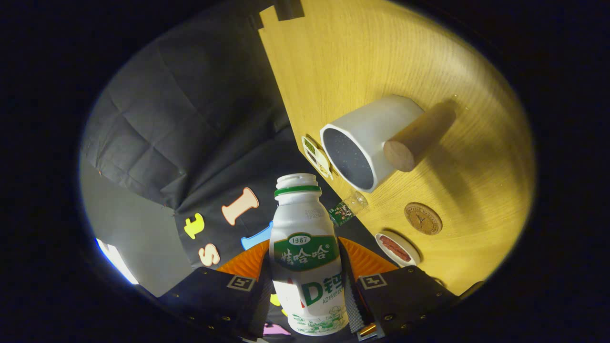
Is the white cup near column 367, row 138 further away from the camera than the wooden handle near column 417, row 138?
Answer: yes
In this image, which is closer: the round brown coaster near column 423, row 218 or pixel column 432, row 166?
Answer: pixel column 432, row 166
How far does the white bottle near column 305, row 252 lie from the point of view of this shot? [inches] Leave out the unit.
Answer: 3.6
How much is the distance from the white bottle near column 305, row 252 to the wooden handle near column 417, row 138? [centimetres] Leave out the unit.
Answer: 10.6
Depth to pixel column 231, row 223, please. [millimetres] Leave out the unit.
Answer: 882
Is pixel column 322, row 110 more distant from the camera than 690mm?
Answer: no
